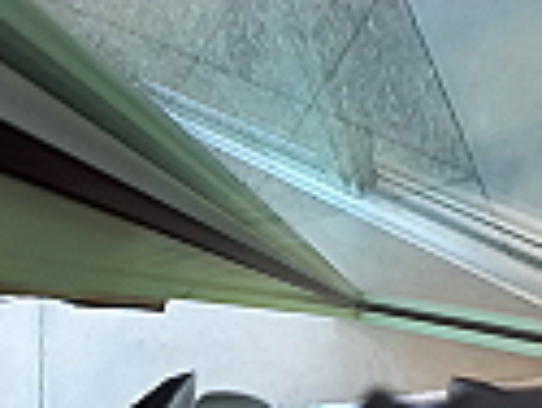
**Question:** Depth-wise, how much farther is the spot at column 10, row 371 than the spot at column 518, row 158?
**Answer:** 25.7 cm.

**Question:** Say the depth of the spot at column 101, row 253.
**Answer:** 19.1 cm.

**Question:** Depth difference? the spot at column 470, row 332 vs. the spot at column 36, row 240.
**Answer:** 87.4 cm.

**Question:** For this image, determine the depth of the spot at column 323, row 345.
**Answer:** 117.2 cm.

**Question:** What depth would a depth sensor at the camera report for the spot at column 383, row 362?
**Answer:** 116.2 cm.

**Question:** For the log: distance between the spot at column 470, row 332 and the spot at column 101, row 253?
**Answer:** 108.0 cm.

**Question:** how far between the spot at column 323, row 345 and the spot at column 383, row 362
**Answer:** 18.4 cm.

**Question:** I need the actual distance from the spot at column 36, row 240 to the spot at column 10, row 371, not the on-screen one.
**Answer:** 139.2 cm.

